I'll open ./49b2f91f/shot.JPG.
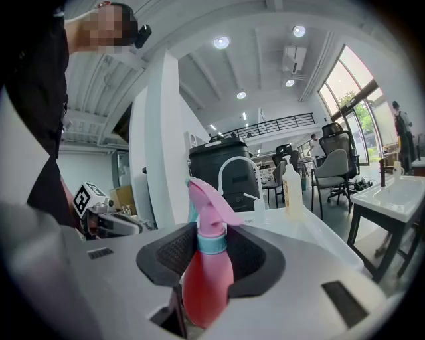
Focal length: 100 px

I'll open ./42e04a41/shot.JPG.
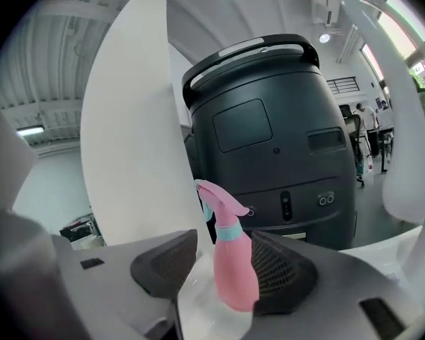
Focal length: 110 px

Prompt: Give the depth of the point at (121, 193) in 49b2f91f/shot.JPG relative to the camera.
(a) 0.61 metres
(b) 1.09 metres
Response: b

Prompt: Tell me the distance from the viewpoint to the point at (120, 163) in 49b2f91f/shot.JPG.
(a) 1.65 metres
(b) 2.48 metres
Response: a

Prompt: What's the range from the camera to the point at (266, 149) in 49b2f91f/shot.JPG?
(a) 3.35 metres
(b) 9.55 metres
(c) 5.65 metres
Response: c

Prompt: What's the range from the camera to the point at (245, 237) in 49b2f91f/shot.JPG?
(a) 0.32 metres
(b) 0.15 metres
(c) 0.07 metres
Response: c

